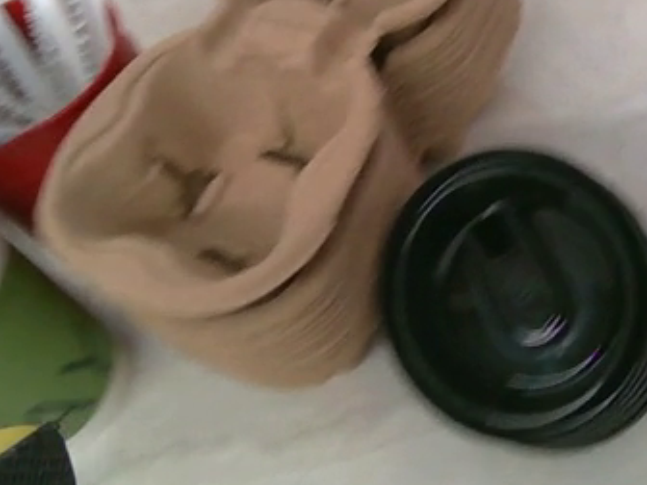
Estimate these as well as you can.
The surface at (x=414, y=476) — depth? 0.284 metres
how far away is the surface at (x=347, y=360) from the camera in this shot 0.273 metres
Would you say the surface at (x=153, y=199) lies more than 0.1 metres from where the camera is? (yes/no) Yes
From the camera, how far is the surface at (x=264, y=445)? 0.315 metres
is the surface at (x=108, y=372) closer than 0.82 metres to the camera
(yes/no) Yes
Give the depth of the surface at (x=197, y=179) relative to the camera. 0.294 metres
Distance of the surface at (x=104, y=2) from the lens? 0.310 metres
Determine the distance from the surface at (x=347, y=360) to the surface at (x=108, y=372). 0.125 metres
